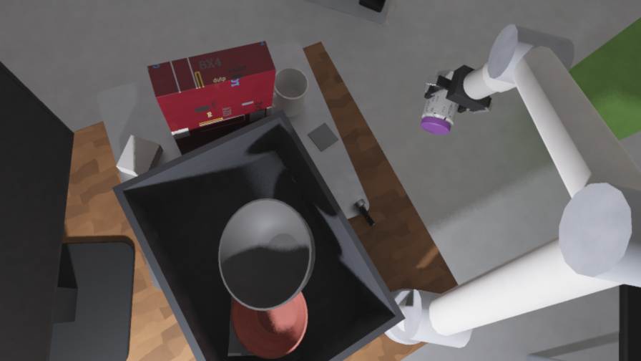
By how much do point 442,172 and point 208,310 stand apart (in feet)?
4.148

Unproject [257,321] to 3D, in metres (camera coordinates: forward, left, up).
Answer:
(0.726, 0.108, -0.241)

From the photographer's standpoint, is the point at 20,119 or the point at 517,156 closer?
the point at 20,119

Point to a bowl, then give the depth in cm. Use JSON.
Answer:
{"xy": [270, 327], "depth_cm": 71.8}

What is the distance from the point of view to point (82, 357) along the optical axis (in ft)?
2.369

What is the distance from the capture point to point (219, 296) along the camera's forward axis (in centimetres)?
79.0

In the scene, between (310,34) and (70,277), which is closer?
(70,277)

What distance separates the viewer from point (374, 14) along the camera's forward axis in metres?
1.942

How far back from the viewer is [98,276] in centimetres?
76.1

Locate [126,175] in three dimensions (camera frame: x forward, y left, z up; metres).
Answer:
(0.828, 0.378, 0.010)

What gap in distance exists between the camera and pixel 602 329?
5.581ft

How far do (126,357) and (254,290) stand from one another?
27.3 cm

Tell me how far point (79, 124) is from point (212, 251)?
111.2 cm

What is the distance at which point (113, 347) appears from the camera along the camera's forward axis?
0.734 meters

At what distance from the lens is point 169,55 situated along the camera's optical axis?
1.735 metres

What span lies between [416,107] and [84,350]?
152.3cm

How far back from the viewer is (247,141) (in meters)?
0.751

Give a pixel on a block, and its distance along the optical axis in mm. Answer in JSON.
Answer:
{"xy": [139, 156], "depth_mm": 807}

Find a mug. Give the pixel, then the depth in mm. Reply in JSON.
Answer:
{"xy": [291, 88], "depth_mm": 932}

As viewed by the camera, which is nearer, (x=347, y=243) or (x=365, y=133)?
(x=347, y=243)
